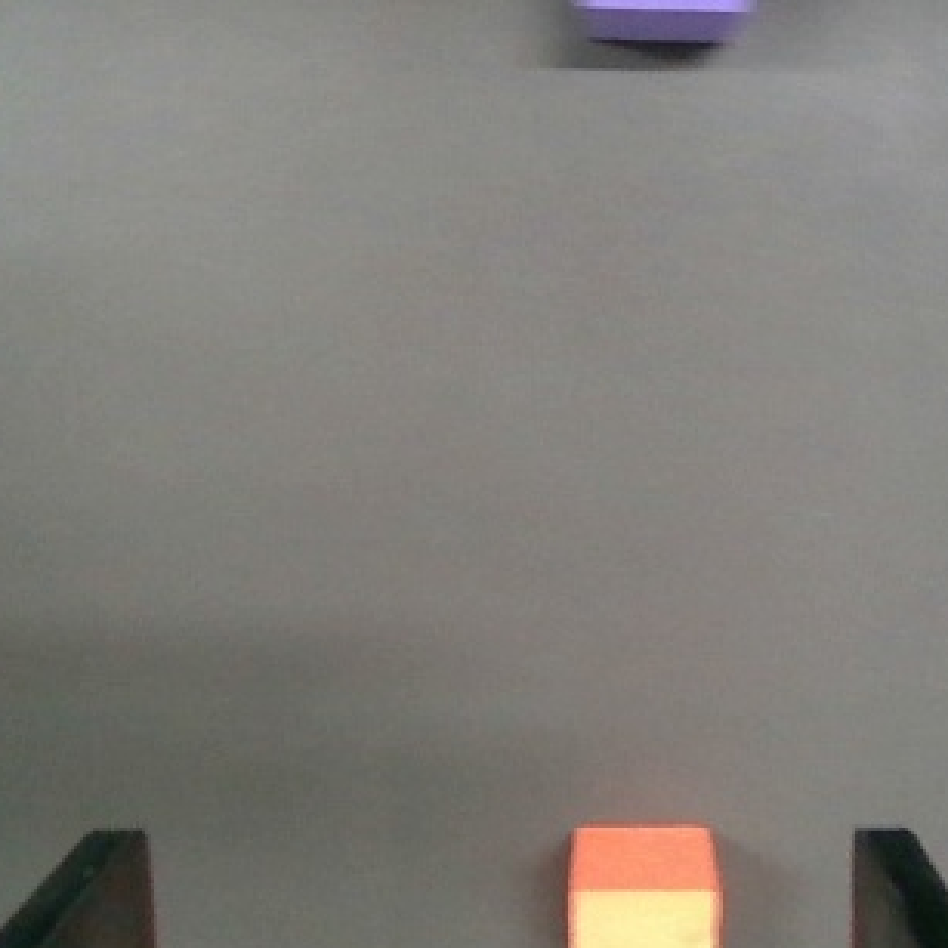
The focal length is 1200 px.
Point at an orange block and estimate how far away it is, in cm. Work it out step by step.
Pixel: (643, 878)
Edges: (569, 927), (717, 927)
Size in the image = 717 - 569 = 148 px
Real size: about 6.2 cm
Distance = focal length * real size / size in the image = 1200 * 6.2 / 148 = 50.3 cm
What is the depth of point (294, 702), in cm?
55.6
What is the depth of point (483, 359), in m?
0.531
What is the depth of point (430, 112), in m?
0.518
